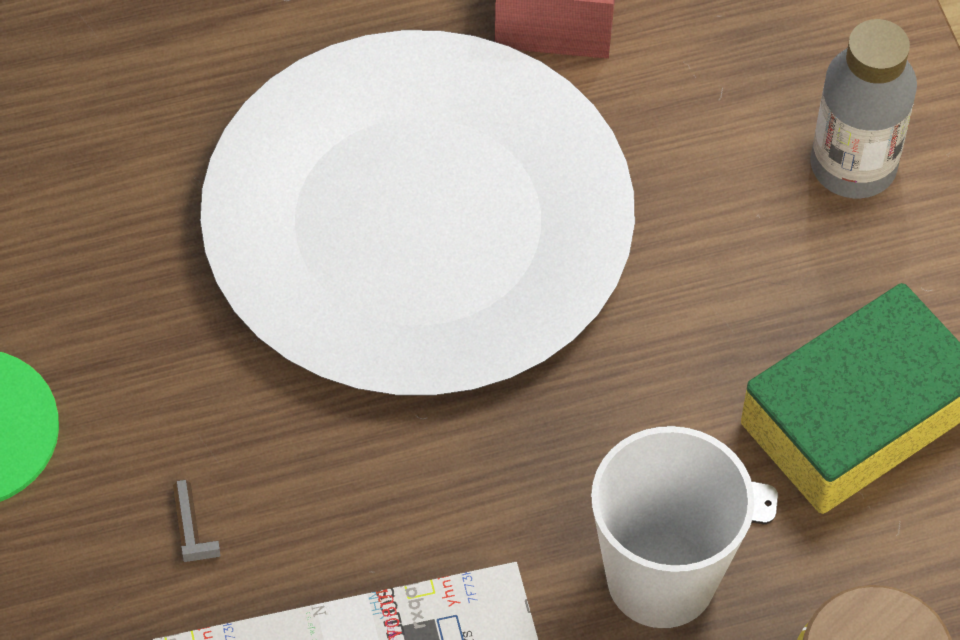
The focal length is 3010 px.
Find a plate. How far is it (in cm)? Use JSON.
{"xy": [417, 212], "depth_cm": 155.3}
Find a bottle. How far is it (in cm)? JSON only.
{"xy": [864, 112], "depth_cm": 150.1}
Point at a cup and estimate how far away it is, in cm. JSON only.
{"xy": [669, 521], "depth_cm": 145.2}
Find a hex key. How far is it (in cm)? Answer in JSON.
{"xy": [190, 526], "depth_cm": 145.5}
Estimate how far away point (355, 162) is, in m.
1.568
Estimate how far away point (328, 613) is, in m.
1.417
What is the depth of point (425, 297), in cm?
152.6
